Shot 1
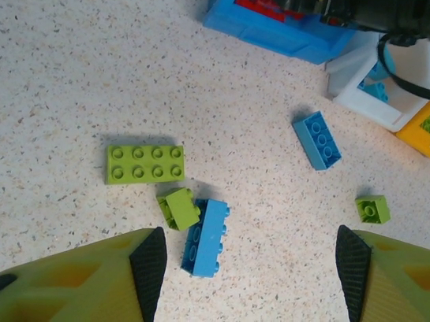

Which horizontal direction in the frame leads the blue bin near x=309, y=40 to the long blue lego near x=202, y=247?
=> left
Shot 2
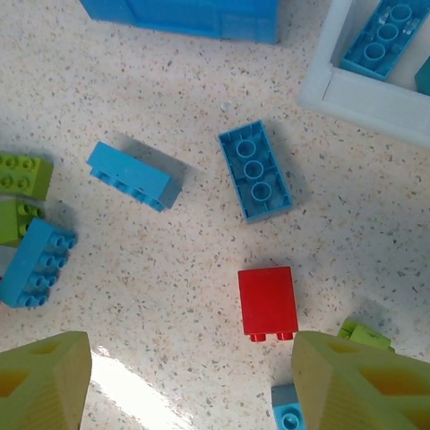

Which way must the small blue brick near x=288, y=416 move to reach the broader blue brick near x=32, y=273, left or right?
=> left
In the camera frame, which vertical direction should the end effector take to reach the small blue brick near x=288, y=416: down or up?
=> down
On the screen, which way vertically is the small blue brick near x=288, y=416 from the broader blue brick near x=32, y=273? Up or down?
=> down
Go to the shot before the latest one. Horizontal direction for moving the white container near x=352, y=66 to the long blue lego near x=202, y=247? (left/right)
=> left
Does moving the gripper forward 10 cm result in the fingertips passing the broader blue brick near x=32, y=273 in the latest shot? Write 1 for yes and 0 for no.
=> 0
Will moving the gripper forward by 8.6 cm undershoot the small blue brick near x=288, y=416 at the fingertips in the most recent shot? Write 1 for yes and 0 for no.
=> 0
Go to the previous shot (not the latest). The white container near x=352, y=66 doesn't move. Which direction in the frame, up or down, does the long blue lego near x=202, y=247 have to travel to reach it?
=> up
